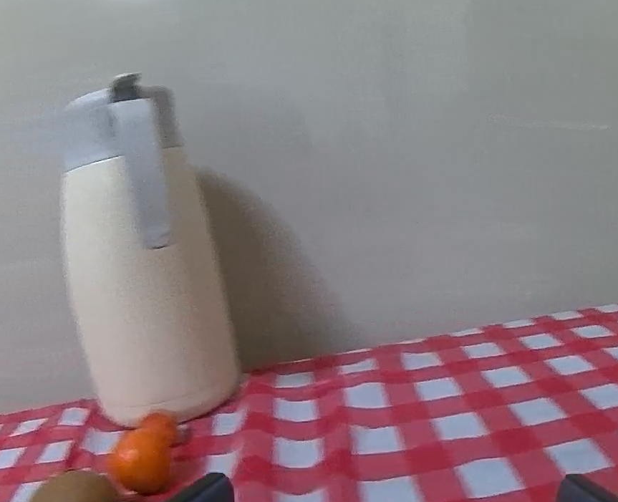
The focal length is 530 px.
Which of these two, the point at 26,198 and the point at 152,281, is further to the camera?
the point at 26,198

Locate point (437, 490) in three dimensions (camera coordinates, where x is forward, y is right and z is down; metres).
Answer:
(0.261, 0.067, 0.128)

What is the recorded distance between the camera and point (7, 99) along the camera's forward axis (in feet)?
1.62

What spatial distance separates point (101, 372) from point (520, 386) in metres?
0.33

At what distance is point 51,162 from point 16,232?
0.269ft

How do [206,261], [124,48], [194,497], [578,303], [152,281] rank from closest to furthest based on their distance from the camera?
1. [194,497]
2. [152,281]
3. [206,261]
4. [124,48]
5. [578,303]

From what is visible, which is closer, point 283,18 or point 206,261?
point 206,261

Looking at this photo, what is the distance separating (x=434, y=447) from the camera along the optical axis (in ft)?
1.00

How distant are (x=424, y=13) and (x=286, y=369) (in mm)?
378

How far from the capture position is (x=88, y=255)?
1.255ft

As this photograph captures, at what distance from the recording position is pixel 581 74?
52.0 cm

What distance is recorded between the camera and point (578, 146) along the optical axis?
53.0 centimetres

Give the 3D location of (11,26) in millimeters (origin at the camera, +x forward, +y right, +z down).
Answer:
(483, -330, -258)

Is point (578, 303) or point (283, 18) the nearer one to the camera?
point (283, 18)

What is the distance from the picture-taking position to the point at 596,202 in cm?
53.9

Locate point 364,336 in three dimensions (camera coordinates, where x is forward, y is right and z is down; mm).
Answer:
(543, 56, 88)

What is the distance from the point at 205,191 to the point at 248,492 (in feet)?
1.04

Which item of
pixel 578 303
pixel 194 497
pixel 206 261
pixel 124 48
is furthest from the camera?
pixel 578 303

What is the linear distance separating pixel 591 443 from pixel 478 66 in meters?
0.39

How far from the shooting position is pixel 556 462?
0.856 feet

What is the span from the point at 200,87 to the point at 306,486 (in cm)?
38.4

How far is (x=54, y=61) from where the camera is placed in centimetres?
49.2

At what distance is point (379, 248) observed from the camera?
533mm
